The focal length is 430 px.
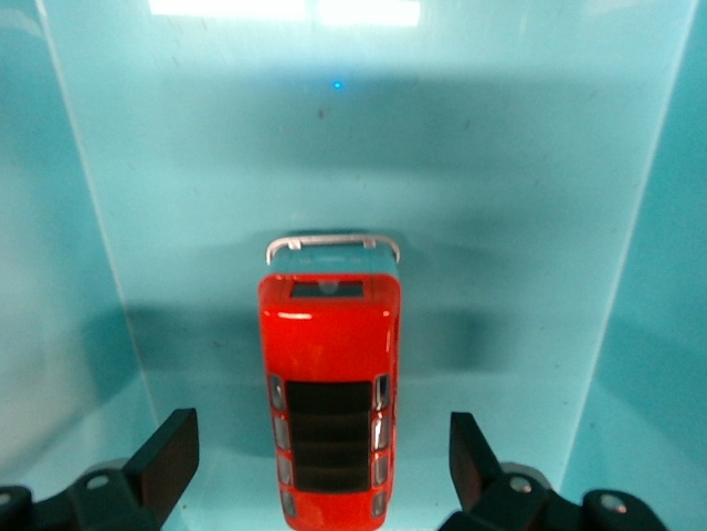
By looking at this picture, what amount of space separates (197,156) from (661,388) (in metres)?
0.199

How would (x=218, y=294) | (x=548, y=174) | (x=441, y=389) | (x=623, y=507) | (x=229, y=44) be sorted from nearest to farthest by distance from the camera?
(x=623, y=507) < (x=229, y=44) < (x=548, y=174) < (x=218, y=294) < (x=441, y=389)

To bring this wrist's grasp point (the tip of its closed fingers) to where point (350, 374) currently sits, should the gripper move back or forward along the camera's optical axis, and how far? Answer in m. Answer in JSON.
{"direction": "back", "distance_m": 0.028}

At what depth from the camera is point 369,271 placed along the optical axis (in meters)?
0.145

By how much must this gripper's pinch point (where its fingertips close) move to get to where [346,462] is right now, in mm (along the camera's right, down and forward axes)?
(7, 9, -14)

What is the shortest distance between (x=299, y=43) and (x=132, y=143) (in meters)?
0.072

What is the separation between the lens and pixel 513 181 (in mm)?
166

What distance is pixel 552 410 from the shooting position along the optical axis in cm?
21.5

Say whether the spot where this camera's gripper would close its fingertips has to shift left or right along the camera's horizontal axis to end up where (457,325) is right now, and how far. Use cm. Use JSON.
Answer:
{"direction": "right", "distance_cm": 5.7}

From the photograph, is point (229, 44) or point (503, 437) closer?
point (229, 44)

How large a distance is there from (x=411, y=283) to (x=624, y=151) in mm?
96

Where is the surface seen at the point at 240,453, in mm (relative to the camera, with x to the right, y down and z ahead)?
(-61, 98, 225)

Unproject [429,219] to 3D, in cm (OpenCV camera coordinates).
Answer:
(2.9, -1.9, 17.2)

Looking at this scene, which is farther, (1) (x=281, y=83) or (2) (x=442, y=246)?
(2) (x=442, y=246)

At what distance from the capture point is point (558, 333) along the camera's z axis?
0.641 feet

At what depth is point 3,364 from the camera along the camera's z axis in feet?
0.418

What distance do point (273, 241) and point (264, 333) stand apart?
51 mm

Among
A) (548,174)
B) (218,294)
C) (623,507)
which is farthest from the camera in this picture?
(218,294)

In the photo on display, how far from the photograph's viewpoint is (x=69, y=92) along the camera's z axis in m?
0.150

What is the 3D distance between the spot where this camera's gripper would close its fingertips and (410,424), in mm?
69

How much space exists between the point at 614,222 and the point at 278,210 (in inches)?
5.37

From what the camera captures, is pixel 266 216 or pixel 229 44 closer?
pixel 229 44

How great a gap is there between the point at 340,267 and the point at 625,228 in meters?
0.120

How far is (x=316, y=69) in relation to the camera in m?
0.148

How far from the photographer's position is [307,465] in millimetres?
150

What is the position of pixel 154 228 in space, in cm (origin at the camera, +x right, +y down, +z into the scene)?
(-8.2, -1.6, 17.2)

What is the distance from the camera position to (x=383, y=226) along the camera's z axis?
173 millimetres
